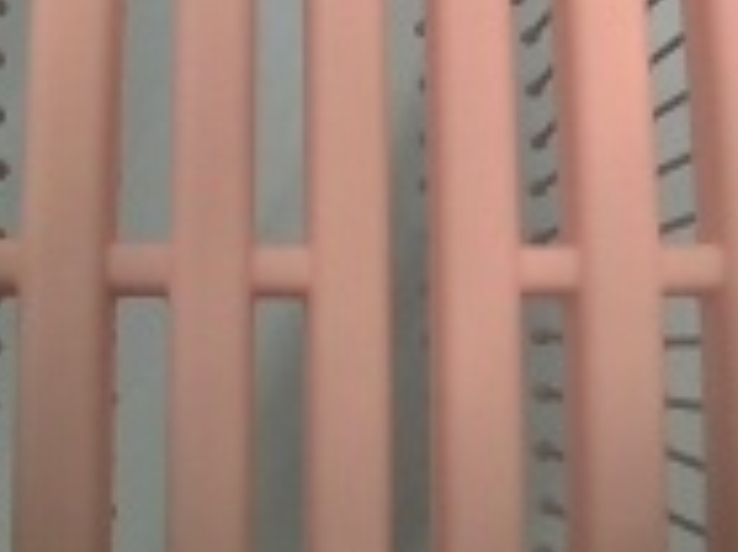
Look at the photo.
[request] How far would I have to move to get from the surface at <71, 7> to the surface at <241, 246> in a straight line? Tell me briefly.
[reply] Approximately 19mm.
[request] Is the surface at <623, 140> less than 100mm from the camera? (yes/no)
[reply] Yes.
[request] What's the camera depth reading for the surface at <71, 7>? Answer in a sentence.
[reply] Its depth is about 73mm.
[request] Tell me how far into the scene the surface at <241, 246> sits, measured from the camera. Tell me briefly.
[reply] Maybe 74mm.
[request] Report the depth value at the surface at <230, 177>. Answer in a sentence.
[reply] That's 74mm.
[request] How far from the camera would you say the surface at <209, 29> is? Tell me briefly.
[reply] 75mm or so.
